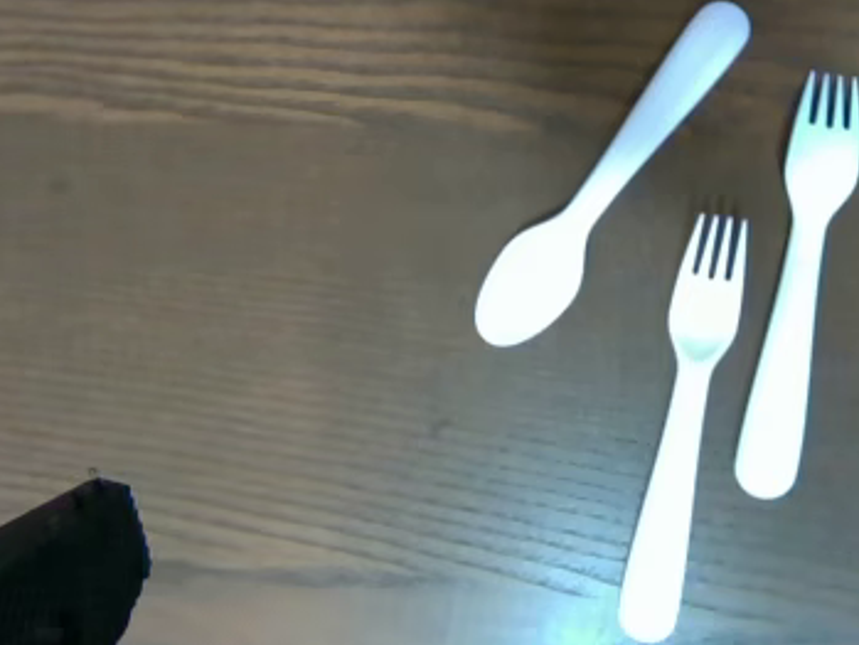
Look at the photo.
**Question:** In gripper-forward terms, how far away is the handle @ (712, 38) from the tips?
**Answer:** About 24.3 cm.

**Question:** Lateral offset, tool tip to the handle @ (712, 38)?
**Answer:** Right 8.2 cm.

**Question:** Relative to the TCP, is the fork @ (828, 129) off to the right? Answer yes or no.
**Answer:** Yes.

